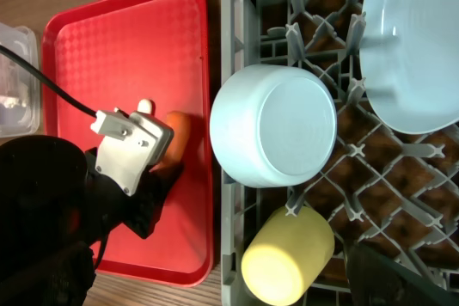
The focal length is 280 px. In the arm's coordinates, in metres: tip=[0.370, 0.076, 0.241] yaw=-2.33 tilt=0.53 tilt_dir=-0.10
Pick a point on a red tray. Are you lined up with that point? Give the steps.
Red tray: at (125, 52)
Going straight down, the gripper lands at: (290, 181)
Error right in the picture ≈ -0.241 m
Error up in the picture ≈ 0.180 m
Picture right, in the arm's axes = (cos(yaw), sin(yaw)) = (cos(-2.33), sin(-2.33)) = (-0.688, -0.725)
Picture up, in the arm's axes = (-sin(yaw), cos(yaw)) = (0.725, -0.688)
Move = error right × picture right + error up × picture up = -0.241 × (-0.688, -0.725) + 0.180 × (0.725, -0.688) = (0.296, 0.051) m
New position = tip + move = (0.370, 0.076) + (0.296, 0.051) = (0.666, 0.127) m
Distance to move = √(0.296² + 0.051²) = 0.300 m
Lined up (within 0.02 m)? 0.300 ≥ 0.02, so no
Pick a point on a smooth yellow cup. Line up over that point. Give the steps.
Smooth yellow cup: at (291, 247)
Going straight down, the gripper lands at: (290, 181)
Error right in the picture ≈ 0.010 m
Error up in the picture ≈ -0.046 m
Picture right, in the arm's axes = (cos(yaw), sin(yaw)) = (cos(-2.33), sin(-2.33)) = (-0.688, -0.725)
Picture up, in the arm's axes = (-sin(yaw), cos(yaw)) = (0.725, -0.688)
Move = error right × picture right + error up × picture up = 0.010 × (-0.688, -0.725) + (-0.046) × (0.725, -0.688) = (-0.040, 0.024) m
New position = tip + move = (0.370, 0.076) + (-0.040, 0.024) = (0.330, 0.100) m
Distance to move = √((-0.040)² + 0.024²) = 0.047 m
Lined up to begin with (within 0.02 m)? 0.047 ≥ 0.02, so no
